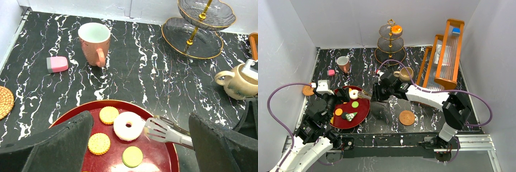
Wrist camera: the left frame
measured fingertip distance to the white donut near (x=128, y=125)	10.4 in
range to the red tray near (x=173, y=156) from gripper tips	10.7 in
